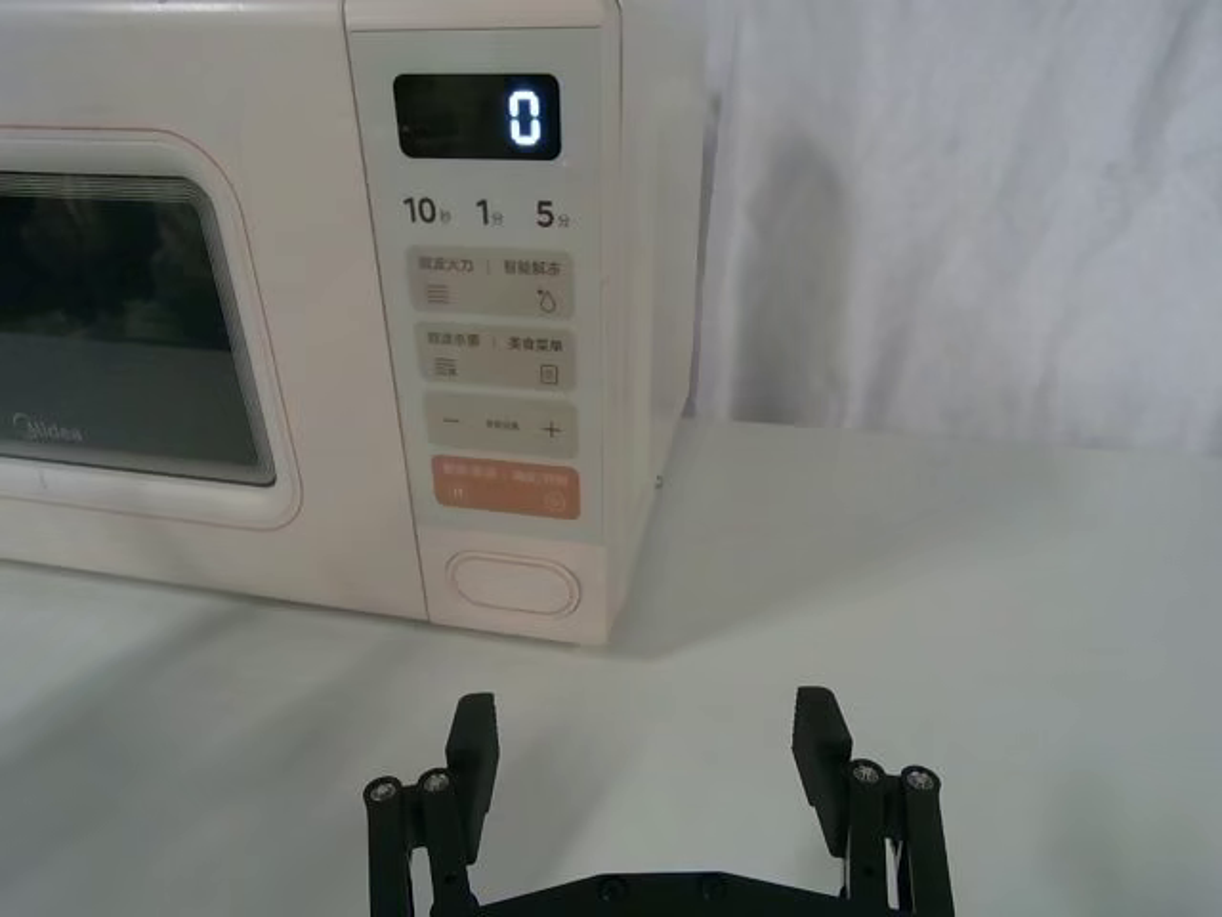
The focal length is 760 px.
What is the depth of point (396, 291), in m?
0.26
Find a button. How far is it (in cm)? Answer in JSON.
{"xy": [493, 581], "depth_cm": 31.6}
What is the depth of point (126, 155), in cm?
26.0
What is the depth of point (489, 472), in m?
0.29
